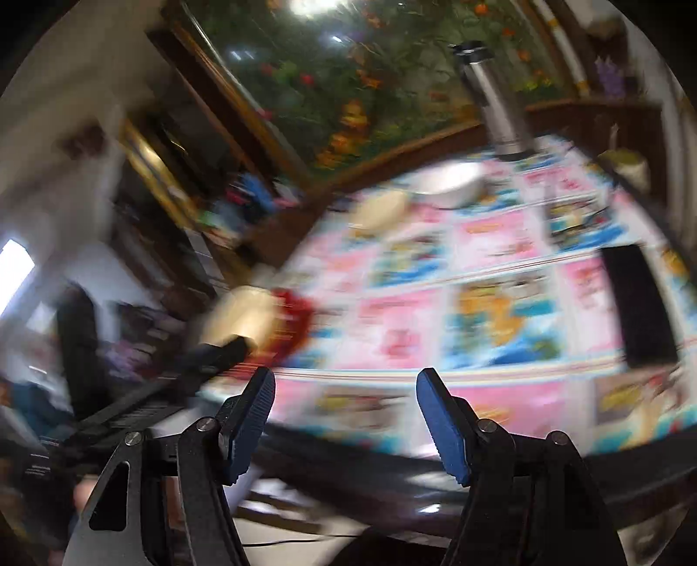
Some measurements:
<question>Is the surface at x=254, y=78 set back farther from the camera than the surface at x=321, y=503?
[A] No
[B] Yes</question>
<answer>[B] Yes</answer>
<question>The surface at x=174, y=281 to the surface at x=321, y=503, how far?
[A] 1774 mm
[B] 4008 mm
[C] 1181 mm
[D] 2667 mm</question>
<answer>[B] 4008 mm</answer>
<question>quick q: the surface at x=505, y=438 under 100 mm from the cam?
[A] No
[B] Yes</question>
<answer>[B] Yes</answer>
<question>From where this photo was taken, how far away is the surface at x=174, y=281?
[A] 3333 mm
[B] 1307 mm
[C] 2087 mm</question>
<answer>[A] 3333 mm</answer>
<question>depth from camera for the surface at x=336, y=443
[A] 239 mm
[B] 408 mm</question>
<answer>[A] 239 mm</answer>
